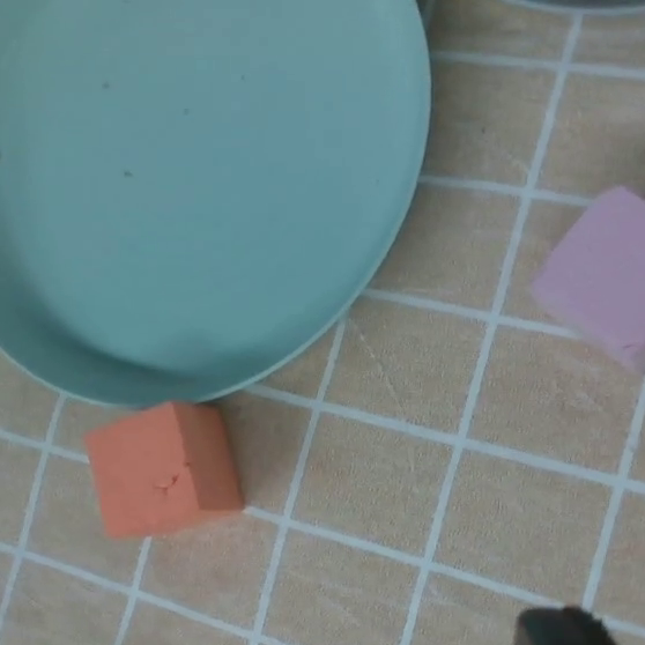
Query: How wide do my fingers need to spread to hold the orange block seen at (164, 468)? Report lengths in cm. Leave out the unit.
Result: 4.7
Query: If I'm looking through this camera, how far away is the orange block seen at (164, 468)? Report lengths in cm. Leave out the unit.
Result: 32.7
